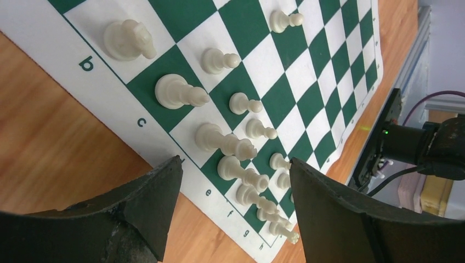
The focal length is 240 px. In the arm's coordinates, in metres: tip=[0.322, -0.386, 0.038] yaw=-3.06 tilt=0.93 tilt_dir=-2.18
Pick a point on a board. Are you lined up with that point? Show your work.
Board: at (308, 69)
Going straight down, the gripper lands at: (225, 157)
Error right in the image ≈ 0.115 m
Error up in the image ≈ 0.061 m
Image right, in the arm's axes = (cos(yaw), sin(yaw)) = (cos(-3.06), sin(-3.06)) = (-0.997, -0.082)
Image up, in the arm's axes = (-sin(yaw), cos(yaw)) = (0.082, -0.997)
Move = error right * image right + error up * image up = 0.115 * (-0.997, -0.082) + 0.061 * (0.082, -0.997) = (-0.110, -0.070) m
Target = tip + move = (0.322, -0.386) + (-0.110, -0.070) = (0.212, -0.456) m
Distance to move = sqrt((-0.110)^2 + (-0.070)^2) = 0.130 m
Lined up (within 0.02 m)? 0.130 >= 0.02, so no
